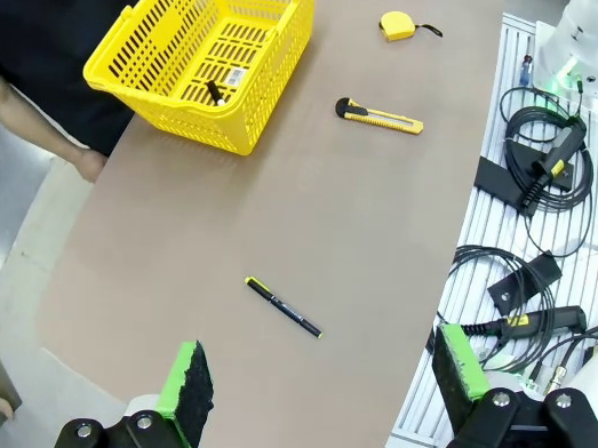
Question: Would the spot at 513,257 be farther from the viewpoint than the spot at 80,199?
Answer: nope

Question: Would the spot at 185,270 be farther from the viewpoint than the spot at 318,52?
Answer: nope

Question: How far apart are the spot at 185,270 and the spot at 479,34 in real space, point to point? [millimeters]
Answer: about 684 millimeters

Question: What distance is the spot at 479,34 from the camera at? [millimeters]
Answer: about 691 millimeters

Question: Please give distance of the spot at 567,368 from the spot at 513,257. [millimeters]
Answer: about 238 millimeters

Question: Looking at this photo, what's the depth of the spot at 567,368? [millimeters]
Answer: about 612 millimeters

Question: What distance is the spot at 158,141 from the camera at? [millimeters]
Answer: about 680 millimeters

